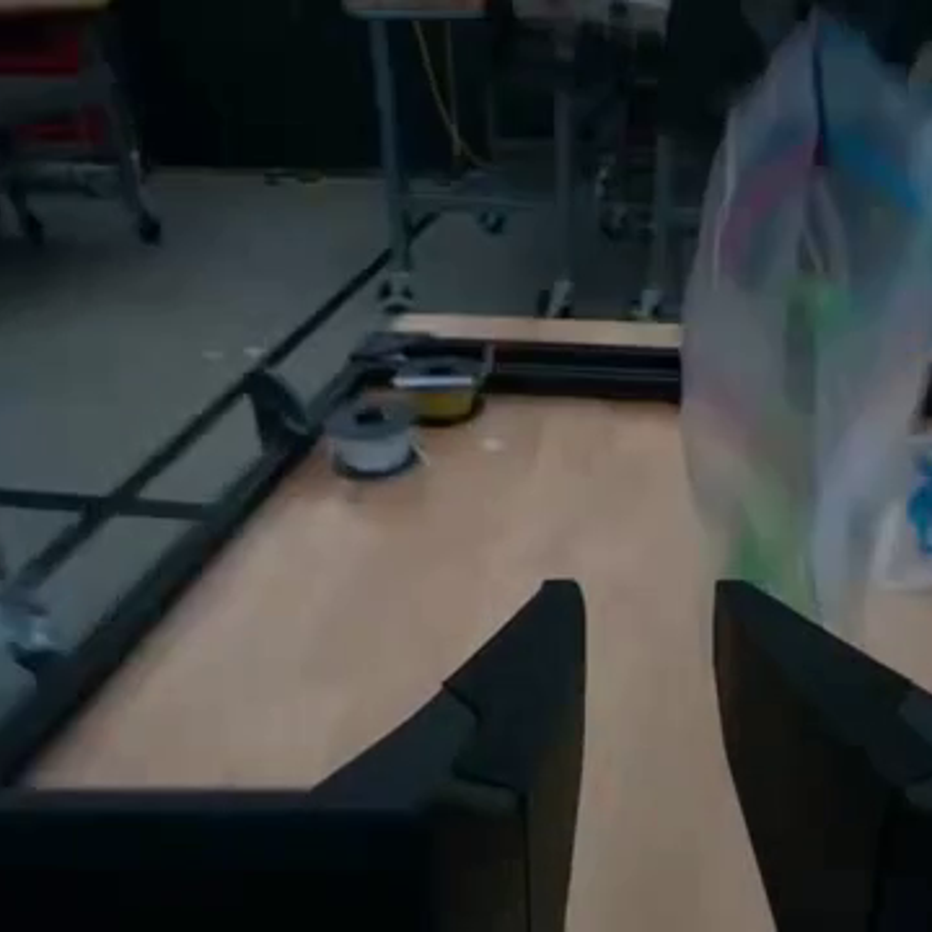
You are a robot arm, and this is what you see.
Prompt: Please report the distance between the lens and the bag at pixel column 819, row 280. Roughly is fine.
Response: 17 cm

Prompt: Compute the x-y correction (tool frame, no approach) needed to point the gripper at the bag. Roughly is fine.
Response: 4 cm right / 3 cm up

